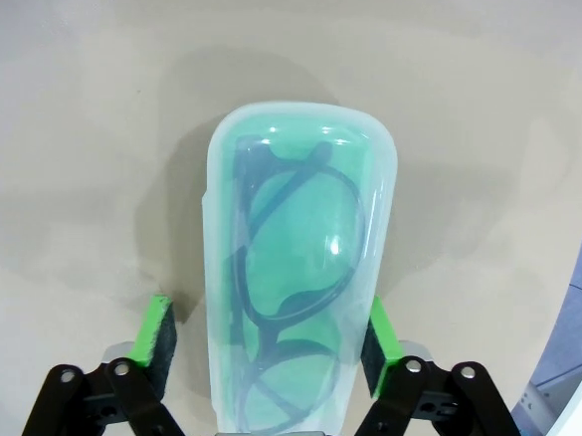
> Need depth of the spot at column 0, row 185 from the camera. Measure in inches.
5 inches
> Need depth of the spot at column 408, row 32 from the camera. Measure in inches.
5 inches
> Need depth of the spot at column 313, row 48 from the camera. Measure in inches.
5 inches
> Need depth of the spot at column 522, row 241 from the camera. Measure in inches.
6 inches
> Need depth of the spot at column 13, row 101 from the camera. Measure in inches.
4 inches
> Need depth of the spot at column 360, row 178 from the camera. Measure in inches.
4 inches
